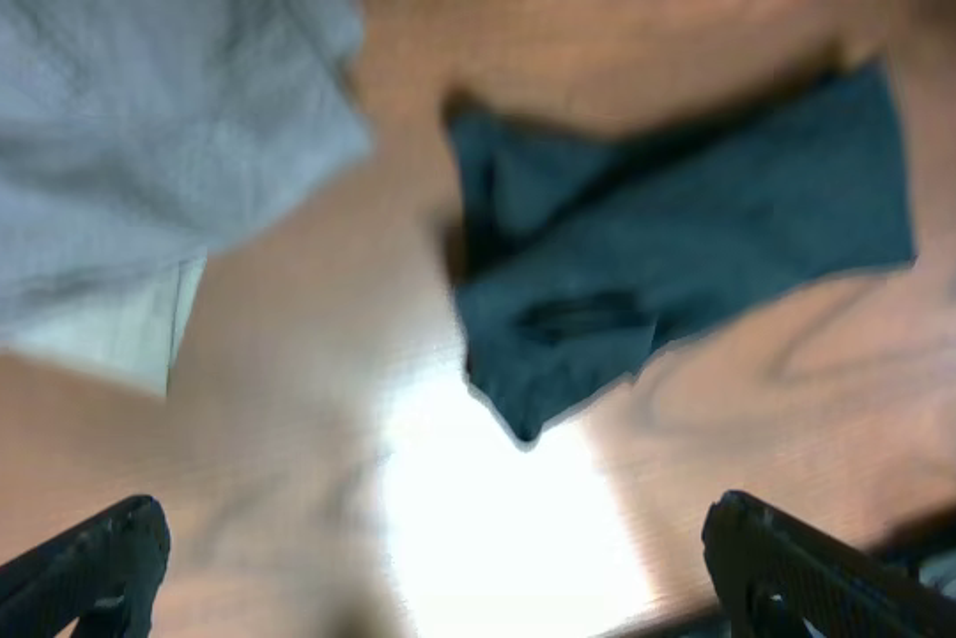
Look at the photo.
Does the end effector need a leftward or rightward shift to align with the black garment at [639, 236]?
Answer:
right
So how far away from us is the black garment at [639, 236] in this picture? I need it in cm. Round it. Write numbers in words.
Answer:
thirty centimetres
how far should the hand go to the side and up or down to be in front of the grey garment at [105, 132]
I need it in cm. Round it. Write numbers in words.
Answer:
fourteen centimetres to the left and four centimetres up
